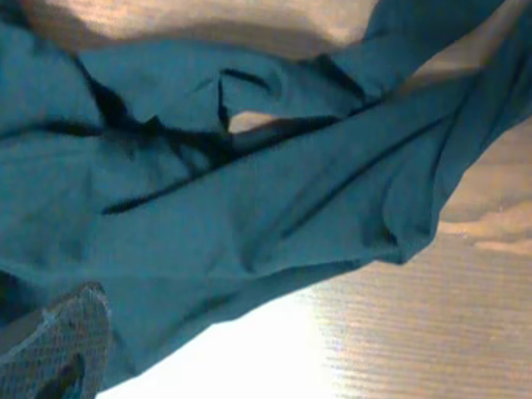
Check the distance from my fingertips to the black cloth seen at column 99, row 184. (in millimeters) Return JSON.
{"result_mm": 232}
